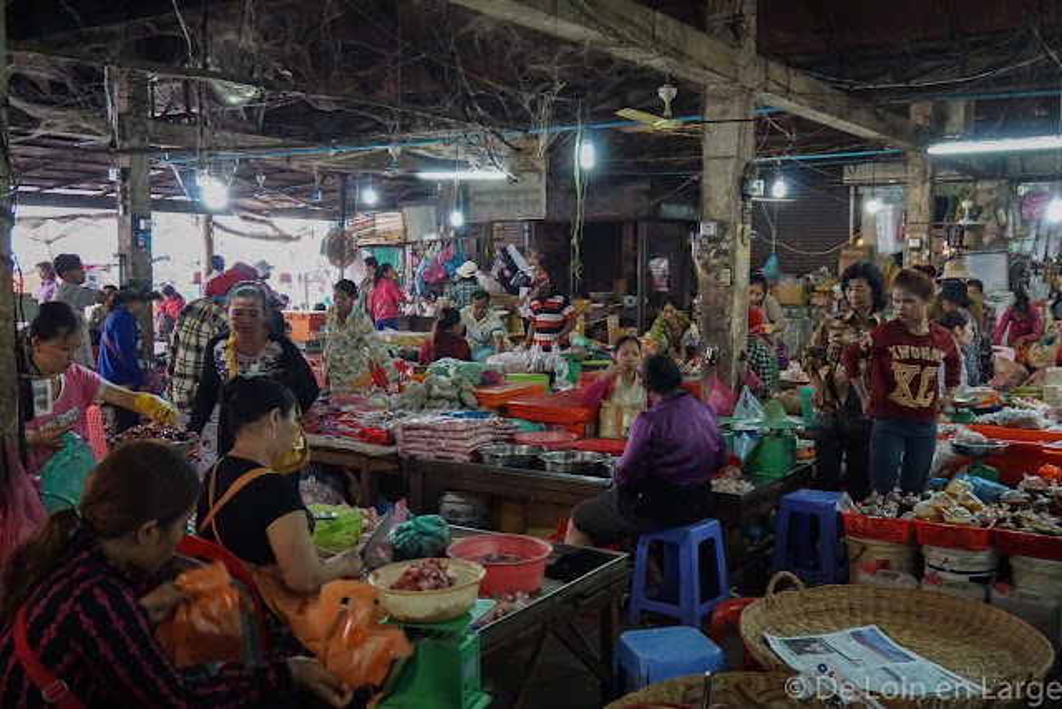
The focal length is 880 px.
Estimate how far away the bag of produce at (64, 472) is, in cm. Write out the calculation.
Edge pixels: (83, 439), (47, 512)
Physical size ≈ 38.5 cm
Apparent size = √((83 − 47)² + (512 − 439)²) = 81 px
Depth = focal length × physical size ÷ apparent size = 880 × 38.5 ÷ 81 = 418.3 cm
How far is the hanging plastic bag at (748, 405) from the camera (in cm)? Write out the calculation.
Edge pixels: (745, 385), (745, 420)
Physical size ≈ 27.0 cm
Apparent size = 420 − 385 = 35 px
Depth = focal length × physical size ÷ apparent size = 880 × 27.0 ÷ 35 = 678.9 cm
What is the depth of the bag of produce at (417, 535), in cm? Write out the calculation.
Edge pixels: (389, 538), (452, 538)
Physical size ≈ 27.3 cm
Apparent size = 452 − 389 = 63 px
Depth = focal length × physical size ÷ apparent size = 880 × 27.3 ÷ 63 = 381.3 cm
